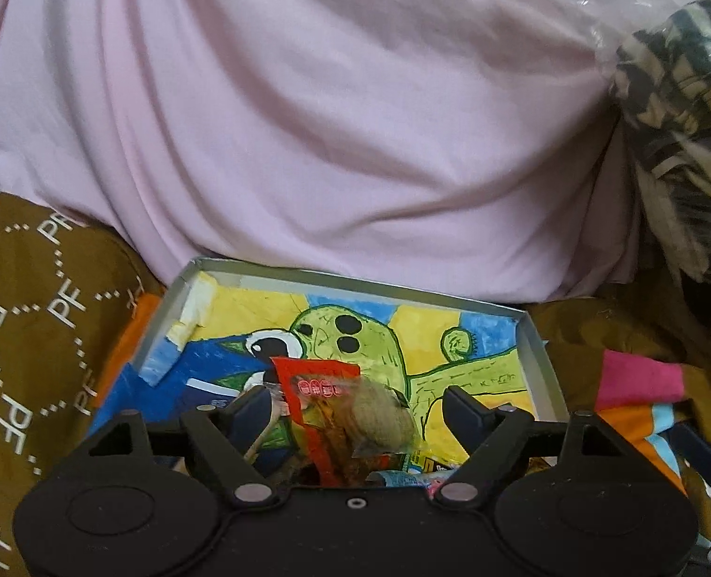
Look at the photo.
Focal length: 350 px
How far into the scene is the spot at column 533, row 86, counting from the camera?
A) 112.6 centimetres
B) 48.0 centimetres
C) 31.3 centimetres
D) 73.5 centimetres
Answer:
C)
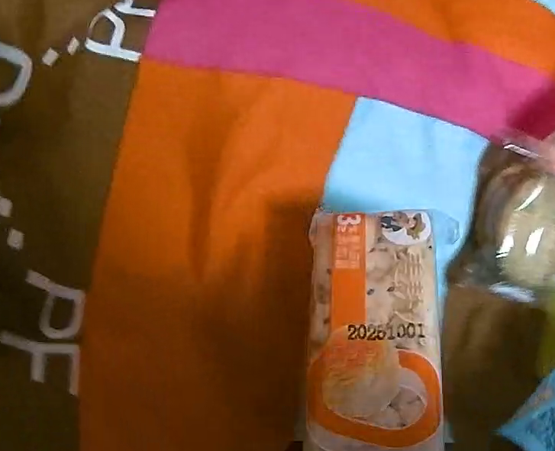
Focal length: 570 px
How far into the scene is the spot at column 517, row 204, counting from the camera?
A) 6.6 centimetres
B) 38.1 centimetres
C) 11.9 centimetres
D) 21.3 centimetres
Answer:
D)
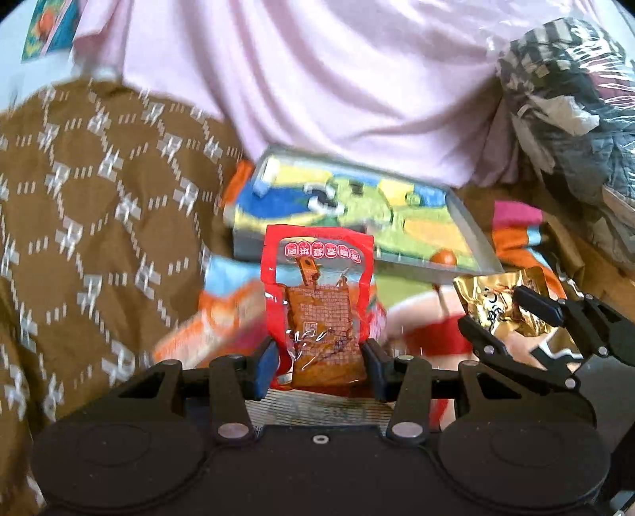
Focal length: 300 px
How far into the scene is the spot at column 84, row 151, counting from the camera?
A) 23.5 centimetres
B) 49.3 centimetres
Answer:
A)
